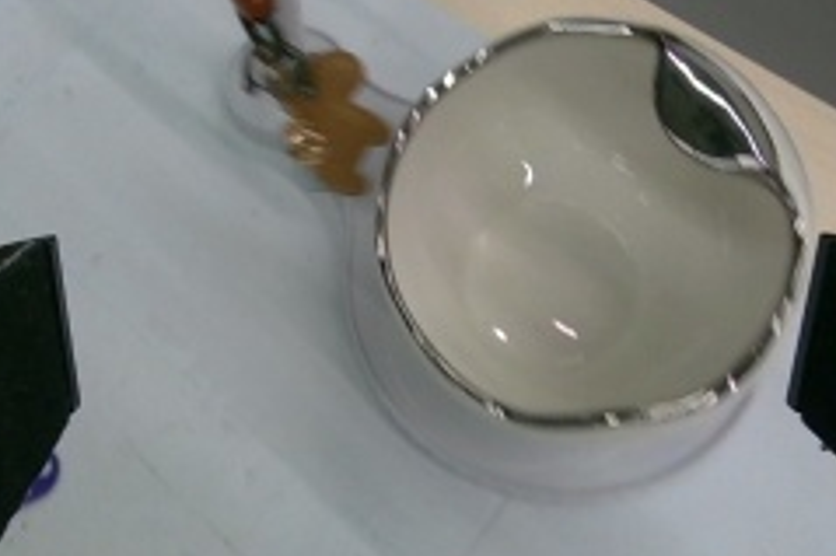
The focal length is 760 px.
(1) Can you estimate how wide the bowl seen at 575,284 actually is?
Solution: 4.7 in
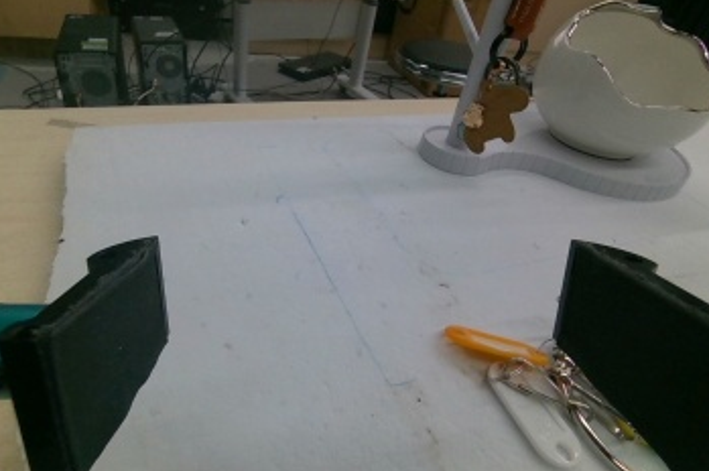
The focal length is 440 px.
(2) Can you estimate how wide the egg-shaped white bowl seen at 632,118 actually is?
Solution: 5.0 in
